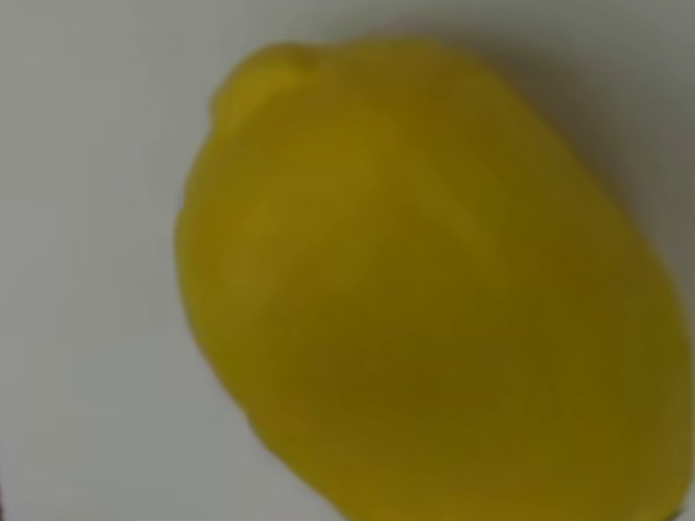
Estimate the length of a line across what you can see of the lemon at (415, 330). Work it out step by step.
Actual span ≈ 6.5 cm
Opposite edges: (280, 459), (586, 168)
Apparent span = sqrt((586 - 280)^2 + (459 - 168)^2) = 422 px
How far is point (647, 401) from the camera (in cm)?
17.7
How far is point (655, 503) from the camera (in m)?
0.18
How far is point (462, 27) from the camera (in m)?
0.21
